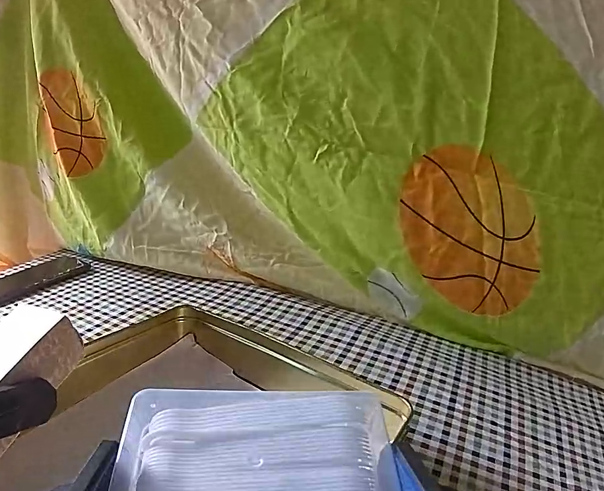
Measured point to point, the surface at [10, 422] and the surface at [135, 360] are 18.0 cm apart.
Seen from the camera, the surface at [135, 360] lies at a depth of 27.6 cm.
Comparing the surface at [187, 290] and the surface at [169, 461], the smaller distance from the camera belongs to the surface at [169, 461].
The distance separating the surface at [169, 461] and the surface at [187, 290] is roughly 39.2 cm.
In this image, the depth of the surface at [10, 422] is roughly 10.0 cm.
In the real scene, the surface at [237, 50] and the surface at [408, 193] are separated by 22.9 cm, point to point.
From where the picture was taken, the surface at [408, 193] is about 38.3 cm away.
